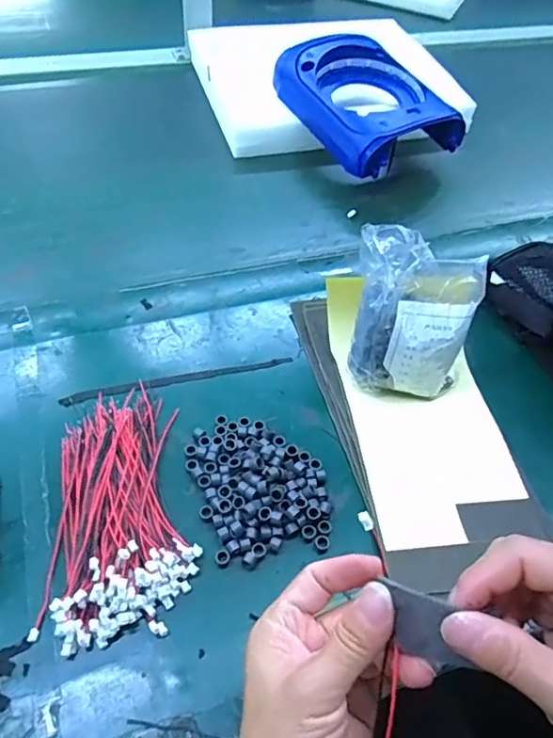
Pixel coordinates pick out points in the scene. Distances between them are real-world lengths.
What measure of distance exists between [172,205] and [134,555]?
0.43 meters

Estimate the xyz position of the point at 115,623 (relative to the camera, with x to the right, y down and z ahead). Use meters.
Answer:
(-0.101, 0.159, 0.345)

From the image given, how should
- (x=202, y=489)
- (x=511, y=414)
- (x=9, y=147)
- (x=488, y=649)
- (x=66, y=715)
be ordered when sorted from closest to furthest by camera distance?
(x=488, y=649), (x=66, y=715), (x=202, y=489), (x=511, y=414), (x=9, y=147)

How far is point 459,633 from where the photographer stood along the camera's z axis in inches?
9.33

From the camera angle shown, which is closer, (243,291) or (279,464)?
(279,464)

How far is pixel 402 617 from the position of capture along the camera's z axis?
0.25 metres

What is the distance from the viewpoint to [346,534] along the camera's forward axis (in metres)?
0.40

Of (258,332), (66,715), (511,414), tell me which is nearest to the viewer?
(66,715)

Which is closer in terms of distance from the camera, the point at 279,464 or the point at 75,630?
the point at 75,630

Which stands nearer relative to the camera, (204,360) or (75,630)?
(75,630)

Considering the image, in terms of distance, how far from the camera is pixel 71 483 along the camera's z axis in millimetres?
409

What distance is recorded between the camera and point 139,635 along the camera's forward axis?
0.35 meters

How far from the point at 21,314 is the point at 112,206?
0.20 metres

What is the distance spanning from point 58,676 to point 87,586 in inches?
2.02

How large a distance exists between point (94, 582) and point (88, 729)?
0.08m

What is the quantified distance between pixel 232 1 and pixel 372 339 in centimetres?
101.4

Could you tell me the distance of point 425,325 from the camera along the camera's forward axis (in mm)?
427

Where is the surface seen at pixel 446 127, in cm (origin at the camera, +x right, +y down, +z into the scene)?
(21.0, -29.8, 68.4)

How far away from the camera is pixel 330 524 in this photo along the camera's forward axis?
40.3 cm

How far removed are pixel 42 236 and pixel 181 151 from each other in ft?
0.77

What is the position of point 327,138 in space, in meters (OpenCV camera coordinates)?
(0.062, -0.280, 0.672)

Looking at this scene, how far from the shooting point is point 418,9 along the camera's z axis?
102.5 cm

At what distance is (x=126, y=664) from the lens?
13.36 inches
